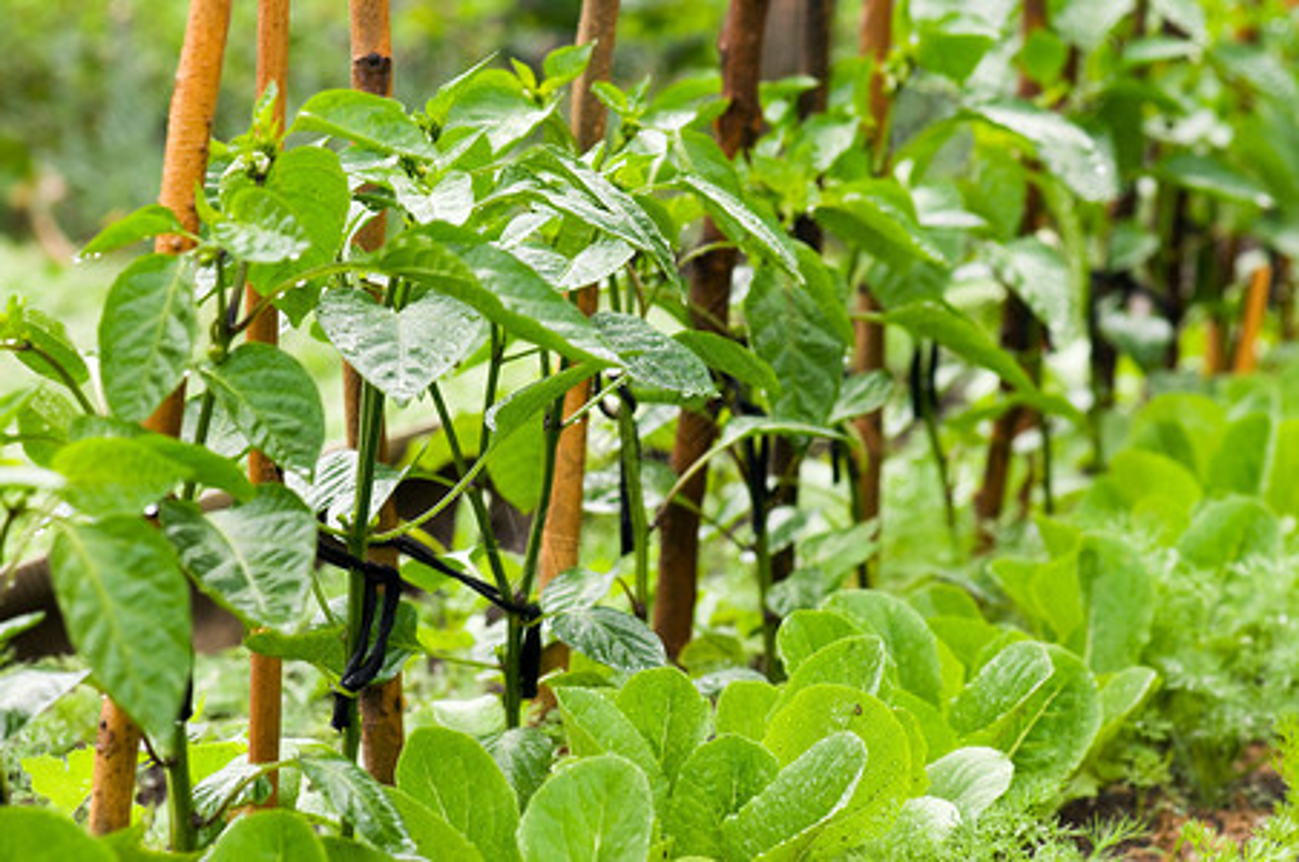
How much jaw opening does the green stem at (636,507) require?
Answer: ~1.1 centimeters.
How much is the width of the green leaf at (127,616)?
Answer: ~5.1 centimeters.
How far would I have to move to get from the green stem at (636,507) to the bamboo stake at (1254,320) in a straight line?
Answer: ~143.4 centimeters.
